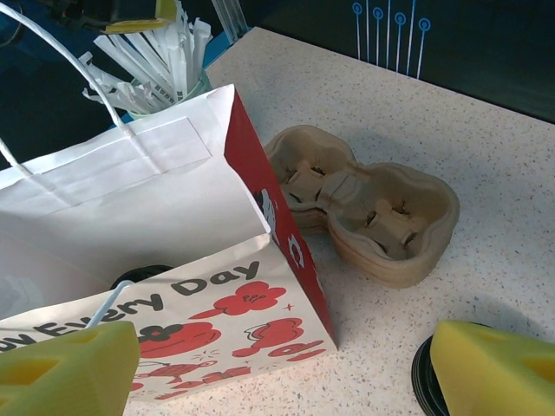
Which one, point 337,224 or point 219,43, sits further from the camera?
point 219,43

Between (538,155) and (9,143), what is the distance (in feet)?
2.600

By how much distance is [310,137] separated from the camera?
0.389m

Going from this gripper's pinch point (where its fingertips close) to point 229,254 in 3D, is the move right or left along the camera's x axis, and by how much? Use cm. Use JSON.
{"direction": "left", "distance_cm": 2.2}

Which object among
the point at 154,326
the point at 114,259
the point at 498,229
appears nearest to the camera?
the point at 154,326

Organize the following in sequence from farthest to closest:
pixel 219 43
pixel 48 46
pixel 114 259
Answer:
pixel 219 43 > pixel 48 46 > pixel 114 259

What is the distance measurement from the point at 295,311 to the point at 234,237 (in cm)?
12.6

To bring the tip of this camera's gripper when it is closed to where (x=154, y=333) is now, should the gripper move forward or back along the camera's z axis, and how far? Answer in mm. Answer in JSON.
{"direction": "forward", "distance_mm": 101}

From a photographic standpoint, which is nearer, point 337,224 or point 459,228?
point 337,224

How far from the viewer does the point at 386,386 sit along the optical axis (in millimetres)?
328

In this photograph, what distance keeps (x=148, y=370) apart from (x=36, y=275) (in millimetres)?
115

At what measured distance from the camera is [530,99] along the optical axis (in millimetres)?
423

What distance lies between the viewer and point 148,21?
11.75 inches

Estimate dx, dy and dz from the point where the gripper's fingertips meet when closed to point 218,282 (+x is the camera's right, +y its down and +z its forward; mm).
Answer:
(-30, -1, 70)

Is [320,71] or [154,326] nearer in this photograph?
[154,326]

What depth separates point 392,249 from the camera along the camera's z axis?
1.107 ft

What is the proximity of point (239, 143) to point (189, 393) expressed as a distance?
0.978ft

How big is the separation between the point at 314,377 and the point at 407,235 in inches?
6.86

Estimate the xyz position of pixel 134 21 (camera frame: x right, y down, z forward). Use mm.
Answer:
(-124, -165, 291)

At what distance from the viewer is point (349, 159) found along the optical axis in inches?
14.15

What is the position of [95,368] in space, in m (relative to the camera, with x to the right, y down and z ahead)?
(-0.040, 0.034, 0.074)

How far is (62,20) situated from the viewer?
290 mm

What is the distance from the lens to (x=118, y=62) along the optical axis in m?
0.419

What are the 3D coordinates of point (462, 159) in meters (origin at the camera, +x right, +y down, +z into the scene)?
(0.235, -0.067, 0.431)

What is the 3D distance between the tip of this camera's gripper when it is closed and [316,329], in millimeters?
186

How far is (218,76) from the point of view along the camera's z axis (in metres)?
0.654

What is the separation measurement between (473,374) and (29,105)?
0.707 metres
